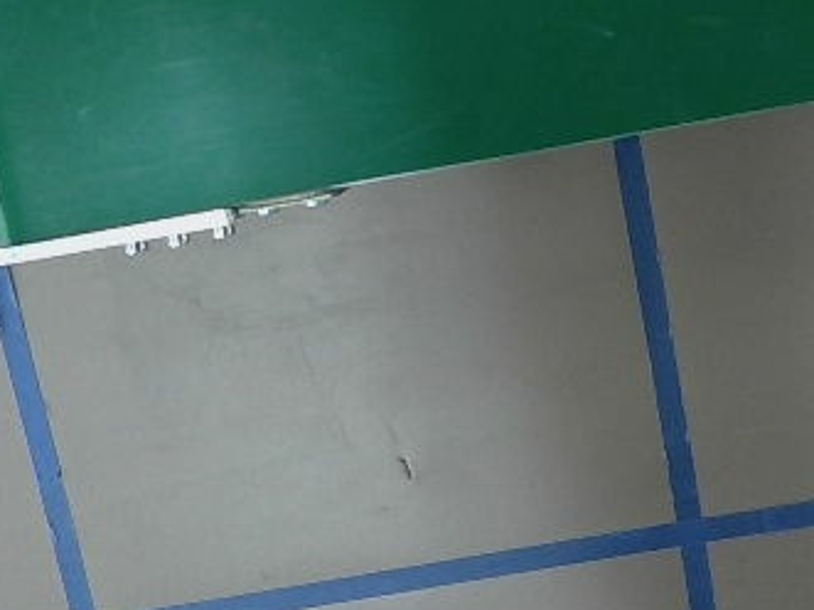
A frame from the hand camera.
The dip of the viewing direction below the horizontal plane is 77°.
